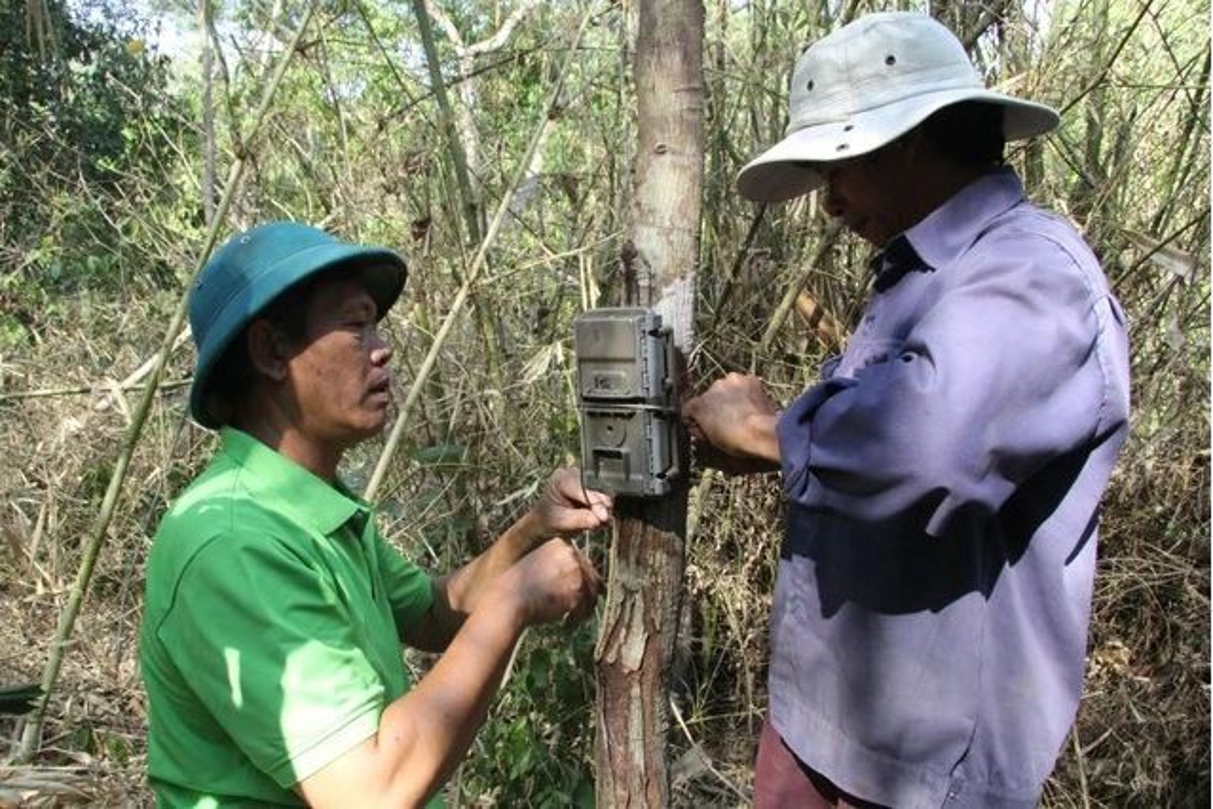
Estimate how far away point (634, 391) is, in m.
1.682
